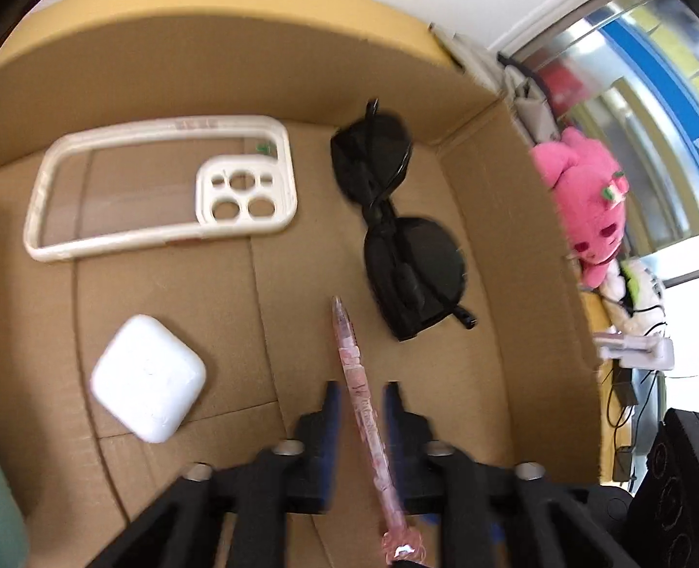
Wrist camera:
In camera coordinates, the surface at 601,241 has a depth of 11 in.
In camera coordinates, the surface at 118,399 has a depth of 3 in.
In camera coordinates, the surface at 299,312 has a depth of 6 in.
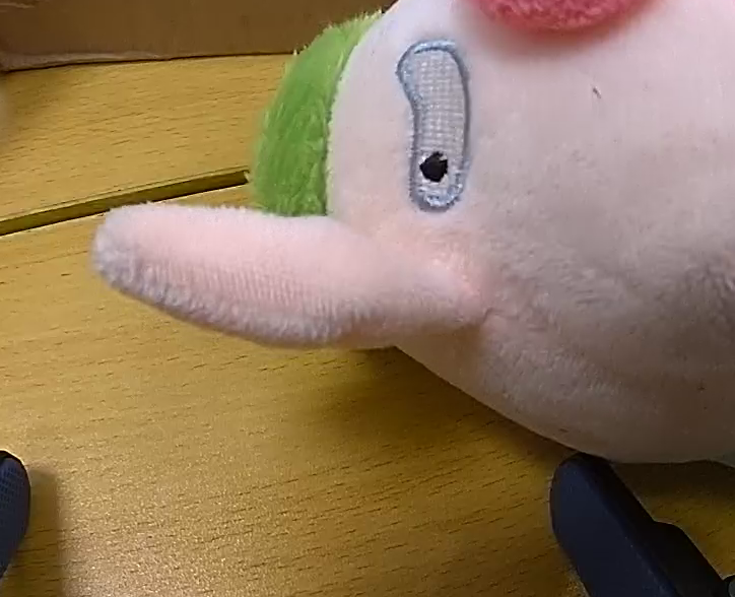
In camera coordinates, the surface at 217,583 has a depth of 4 in.
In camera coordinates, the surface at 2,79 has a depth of 7 in.
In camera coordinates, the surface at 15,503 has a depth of 4 in.
